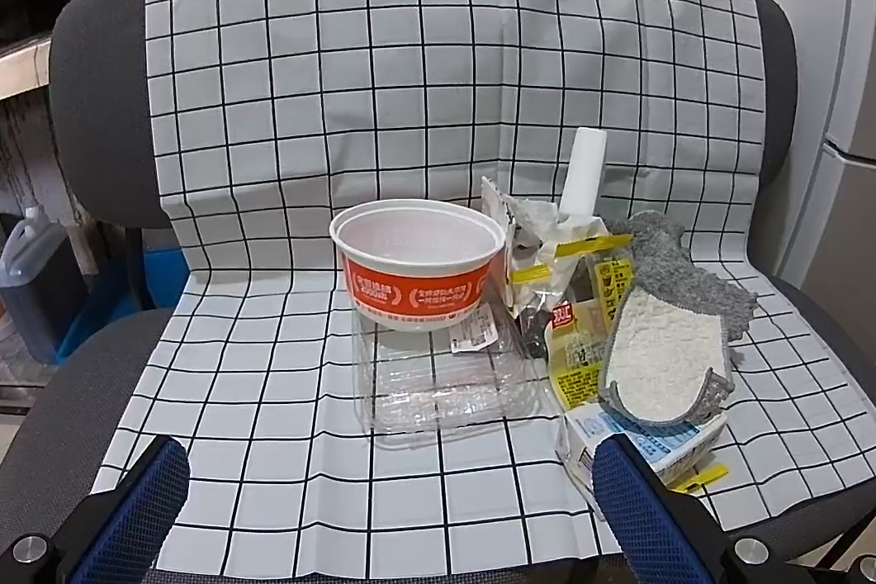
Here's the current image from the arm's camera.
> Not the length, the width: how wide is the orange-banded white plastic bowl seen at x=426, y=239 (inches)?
Maybe 4.5 inches.
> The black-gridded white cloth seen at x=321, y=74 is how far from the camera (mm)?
About 429 millimeters from the camera.
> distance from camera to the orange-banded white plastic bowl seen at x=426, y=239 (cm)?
Roughly 47.2 centimeters from the viewpoint.
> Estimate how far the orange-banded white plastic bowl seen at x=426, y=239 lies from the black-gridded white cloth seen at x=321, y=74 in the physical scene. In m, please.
Just about 0.182 meters.
